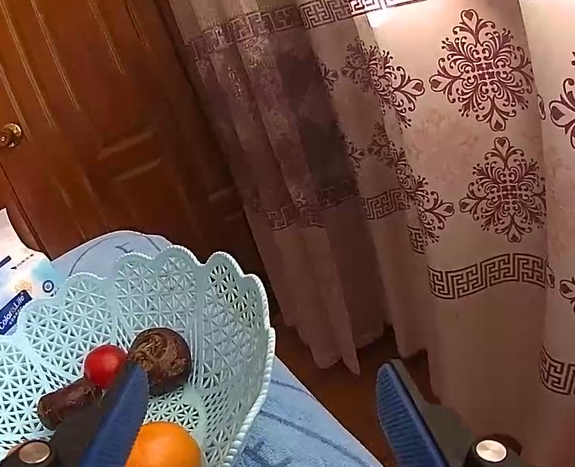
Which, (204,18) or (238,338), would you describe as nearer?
(238,338)

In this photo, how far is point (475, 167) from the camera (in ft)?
1.60

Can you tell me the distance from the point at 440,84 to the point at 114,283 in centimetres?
39.5

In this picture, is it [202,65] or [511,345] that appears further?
[202,65]

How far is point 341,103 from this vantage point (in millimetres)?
758

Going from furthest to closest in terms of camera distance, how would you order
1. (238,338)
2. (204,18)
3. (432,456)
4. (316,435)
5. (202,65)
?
(202,65) → (204,18) → (238,338) → (316,435) → (432,456)

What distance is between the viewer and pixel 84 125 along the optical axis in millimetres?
1089

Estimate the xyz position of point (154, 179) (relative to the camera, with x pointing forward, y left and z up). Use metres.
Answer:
(1.195, 0.386, 0.161)

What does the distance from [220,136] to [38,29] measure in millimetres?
642

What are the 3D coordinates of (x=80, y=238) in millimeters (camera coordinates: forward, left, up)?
(1185, 629, -8)

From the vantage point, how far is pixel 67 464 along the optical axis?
67mm

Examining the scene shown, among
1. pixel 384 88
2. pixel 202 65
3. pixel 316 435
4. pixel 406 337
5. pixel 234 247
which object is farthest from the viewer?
pixel 234 247

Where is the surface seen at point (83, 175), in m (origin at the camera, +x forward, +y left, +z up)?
(1.133, 0.593, 0.177)

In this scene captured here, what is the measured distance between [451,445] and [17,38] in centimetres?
132.0

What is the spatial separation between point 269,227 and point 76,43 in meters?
0.76

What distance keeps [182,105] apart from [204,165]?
0.19 m

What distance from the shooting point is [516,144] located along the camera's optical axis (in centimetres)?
45.7

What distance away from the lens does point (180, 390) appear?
0.22m

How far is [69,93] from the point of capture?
1.05m

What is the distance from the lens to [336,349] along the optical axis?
1044 millimetres

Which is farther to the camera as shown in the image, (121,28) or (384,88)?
(121,28)

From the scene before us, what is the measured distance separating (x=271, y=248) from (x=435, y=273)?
0.53 meters

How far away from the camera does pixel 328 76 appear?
2.415ft
